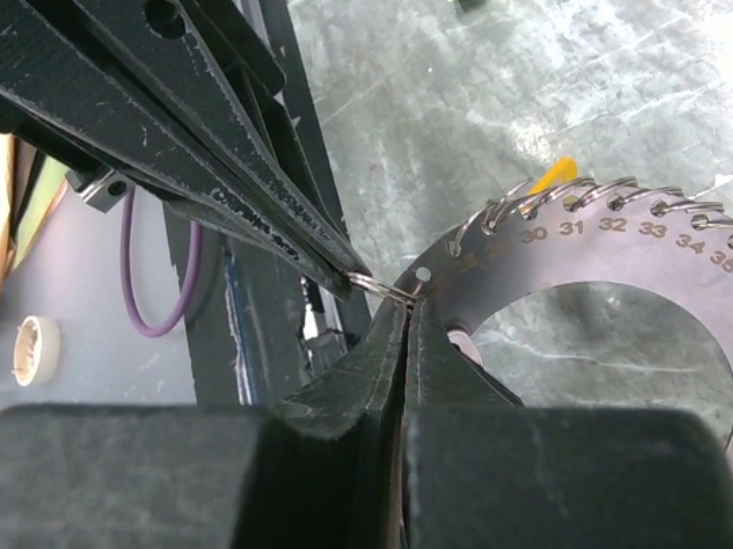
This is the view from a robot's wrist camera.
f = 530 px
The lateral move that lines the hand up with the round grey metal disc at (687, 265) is 8 centimeters to the right.
